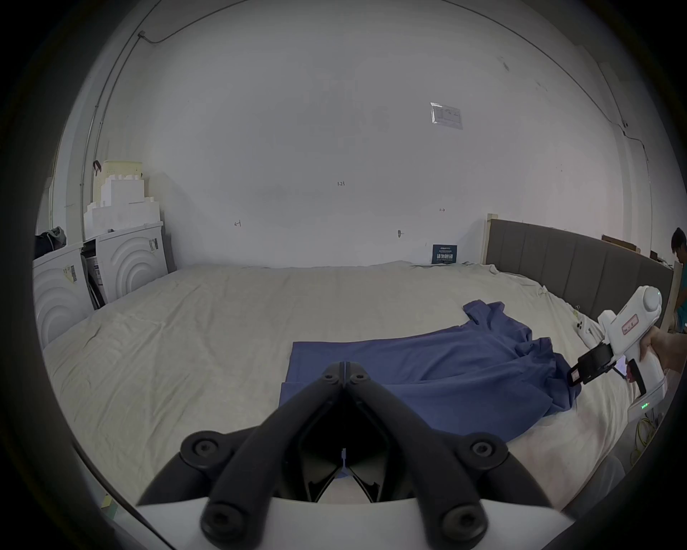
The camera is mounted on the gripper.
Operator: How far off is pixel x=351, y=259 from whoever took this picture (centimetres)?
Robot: Along the camera's viewing axis, pixel x=351, y=259 is 119.1 cm out.
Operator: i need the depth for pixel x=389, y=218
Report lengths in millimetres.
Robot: Seen from the camera, pixel x=389, y=218 lies at a depth of 1120 mm.
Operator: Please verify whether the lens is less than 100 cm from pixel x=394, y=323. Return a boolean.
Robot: true
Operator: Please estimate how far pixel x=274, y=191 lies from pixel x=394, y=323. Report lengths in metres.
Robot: As the crow flies, pixel x=274, y=191 to pixel x=394, y=323 is 0.980 m.
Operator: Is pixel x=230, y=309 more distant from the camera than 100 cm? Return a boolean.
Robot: false
